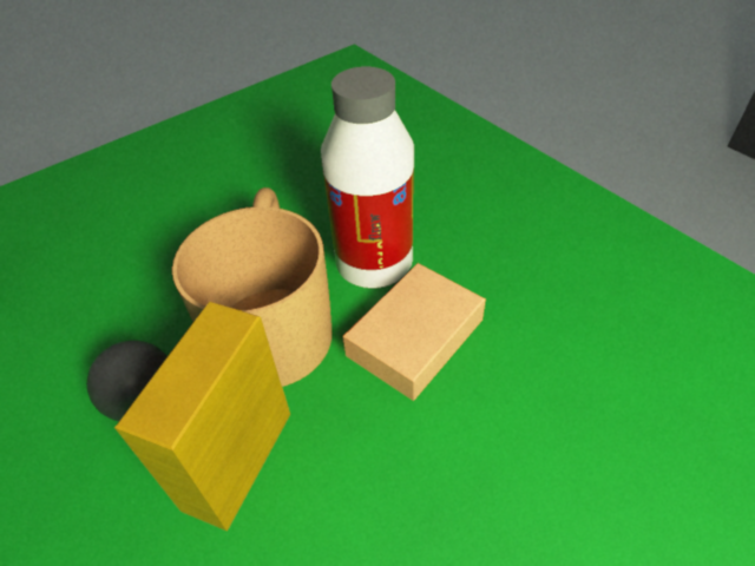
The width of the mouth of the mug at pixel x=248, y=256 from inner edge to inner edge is 6.7 centimetres.
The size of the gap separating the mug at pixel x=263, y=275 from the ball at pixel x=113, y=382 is 1.8 centimetres.
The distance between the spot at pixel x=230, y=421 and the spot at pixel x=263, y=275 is 11.9 centimetres.
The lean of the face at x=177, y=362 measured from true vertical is 90°.
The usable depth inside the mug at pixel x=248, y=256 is 6.1 centimetres.
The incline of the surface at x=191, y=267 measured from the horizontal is 89°.
